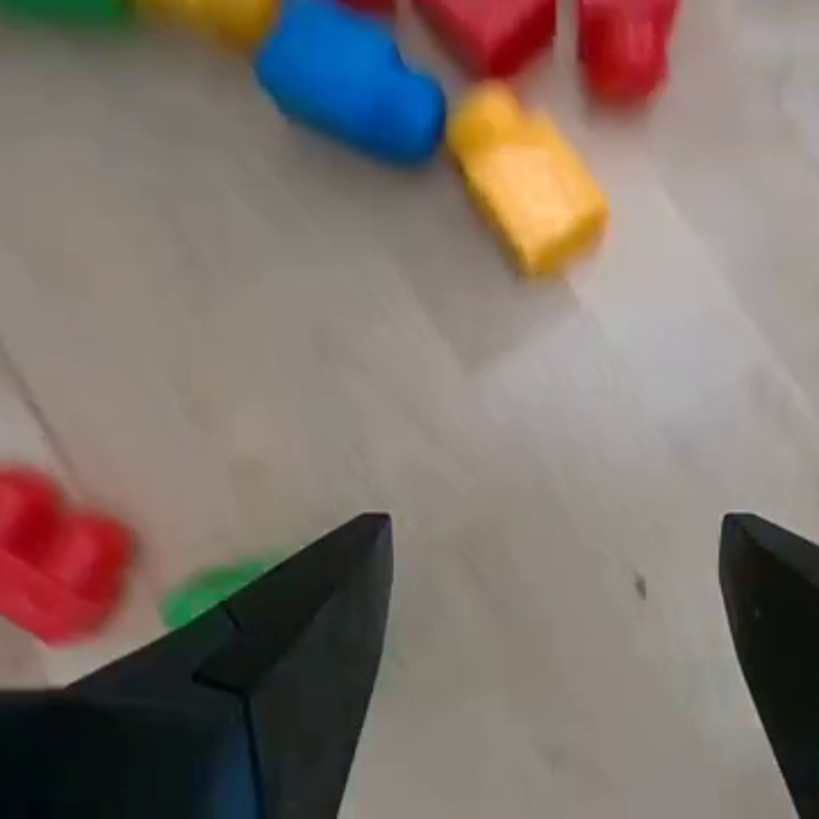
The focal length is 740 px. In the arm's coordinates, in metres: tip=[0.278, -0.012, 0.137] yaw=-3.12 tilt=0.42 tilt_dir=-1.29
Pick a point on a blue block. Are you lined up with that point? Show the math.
Blue block: pixel (342, 87)
Going straight down, the gripper lands at: (567, 487)
Offset right in the picture ~ -0.070 m
Offset up in the picture ~ 0.129 m
Picture right, in the arm's axes = (cos(yaw), sin(yaw)) = (cos(-3.12), sin(-3.12)) = (-1.000, -0.022)
Picture up, in the arm's axes = (-sin(yaw), cos(yaw)) = (0.022, -1.000)
Move = offset right * picture right + offset up * picture up = -0.070 * (-1.000, -0.022) + 0.129 * (0.022, -1.000) = (0.073, -0.127) m
New position = tip + move = (0.278, -0.012) + (0.073, -0.127) = (0.351, -0.139) m
Distance to move = sqrt(0.073**2 + (-0.127)**2) = 0.146 m
Lined up (within 0.02 m)? 0.146 >= 0.02, so no
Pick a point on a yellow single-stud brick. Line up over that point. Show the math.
Yellow single-stud brick: pixel (531, 180)
Going straight down, the gripper lands at: (567, 487)
Offset right in the picture ~ -0.010 m
Offset up in the picture ~ 0.097 m
Picture right, in the arm's axes = (cos(yaw), sin(yaw)) = (cos(-3.12), sin(-3.12)) = (-1.000, -0.022)
Picture up, in the arm's axes = (-sin(yaw), cos(yaw)) = (0.022, -1.000)
Move = offset right * picture right + offset up * picture up = -0.010 * (-1.000, -0.022) + 0.097 * (0.022, -1.000) = (0.012, -0.097) m
New position = tip + move = (0.278, -0.012) + (0.012, -0.097) = (0.290, -0.109) m
Distance to move = sqrt(0.012**2 + (-0.097)**2) = 0.098 m
Lined up already (within 0.02 m)? 0.098 >= 0.02, so no
